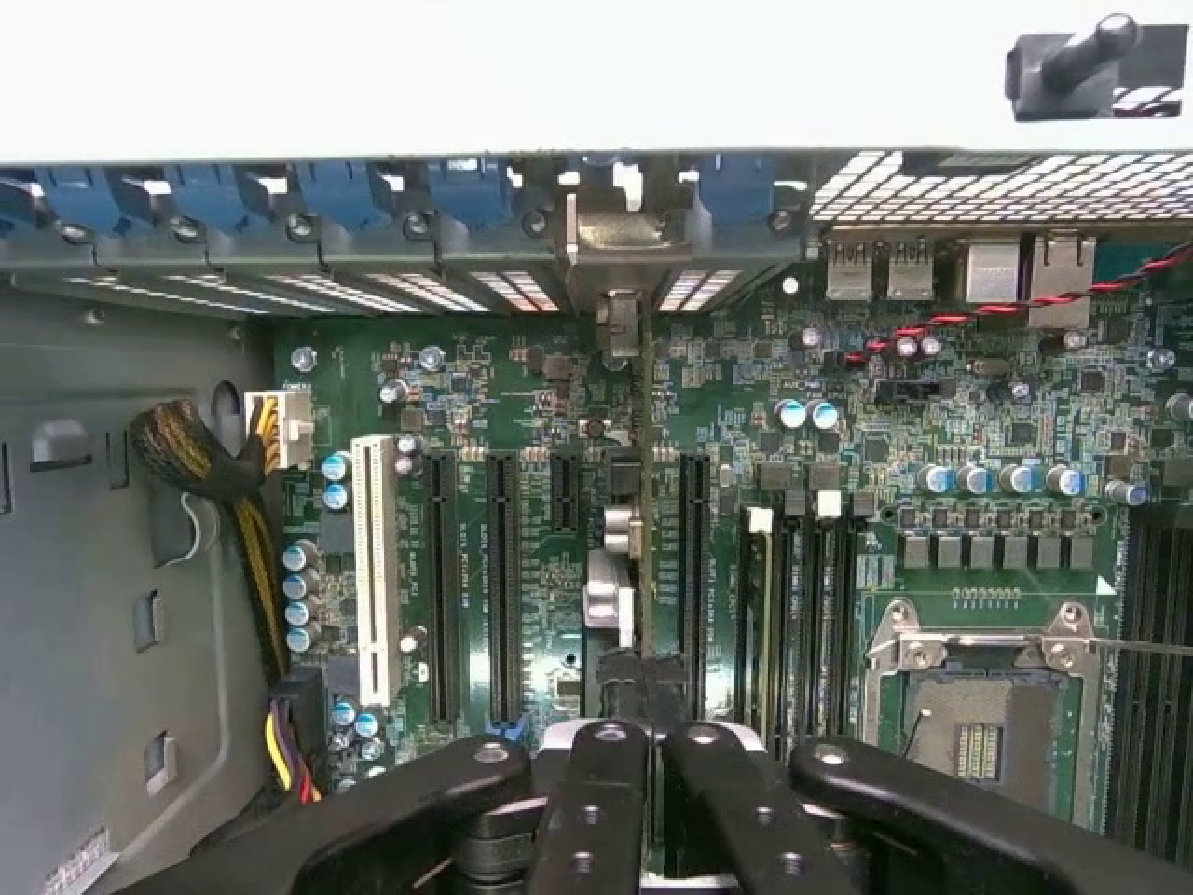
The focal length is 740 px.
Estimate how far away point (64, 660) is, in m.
0.158
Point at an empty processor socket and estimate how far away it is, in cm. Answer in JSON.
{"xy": [981, 702], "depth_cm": 23.8}
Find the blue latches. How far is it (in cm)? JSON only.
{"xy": [334, 185], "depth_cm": 11.1}
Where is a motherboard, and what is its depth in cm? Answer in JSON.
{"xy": [931, 429], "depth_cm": 23.2}
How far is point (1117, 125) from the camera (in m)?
0.081
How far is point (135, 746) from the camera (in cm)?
18.1
